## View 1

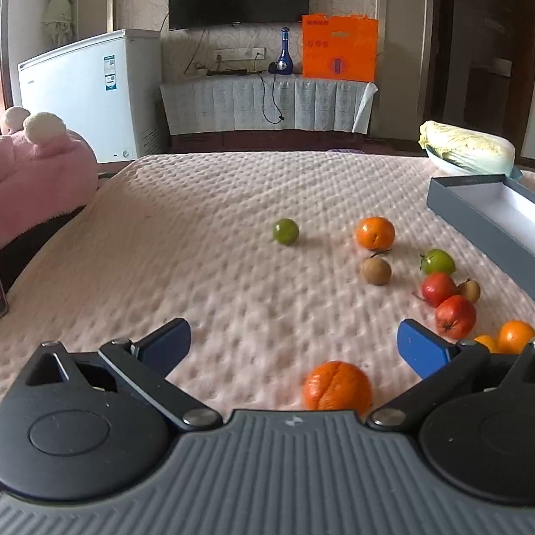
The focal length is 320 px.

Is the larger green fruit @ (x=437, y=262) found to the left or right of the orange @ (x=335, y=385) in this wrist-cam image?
right
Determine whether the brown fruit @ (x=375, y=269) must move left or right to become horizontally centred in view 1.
left
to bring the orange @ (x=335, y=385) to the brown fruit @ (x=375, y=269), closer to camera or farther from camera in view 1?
farther
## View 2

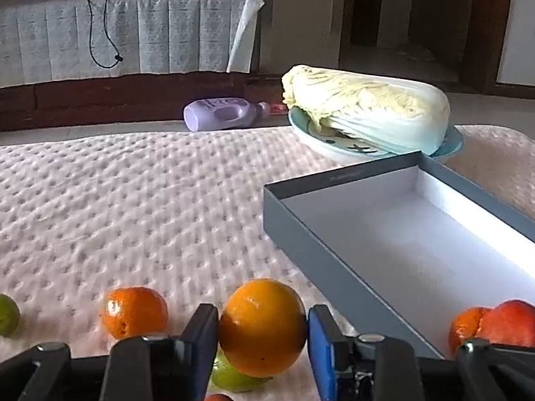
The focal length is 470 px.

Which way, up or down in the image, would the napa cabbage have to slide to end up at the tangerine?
down
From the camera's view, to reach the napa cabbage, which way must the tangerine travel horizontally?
right
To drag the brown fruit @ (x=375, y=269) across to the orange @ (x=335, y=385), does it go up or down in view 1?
down
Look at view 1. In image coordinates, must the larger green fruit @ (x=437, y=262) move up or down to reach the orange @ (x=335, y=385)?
down
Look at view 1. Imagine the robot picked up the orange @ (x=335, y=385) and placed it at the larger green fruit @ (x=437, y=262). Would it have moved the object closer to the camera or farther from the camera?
farther
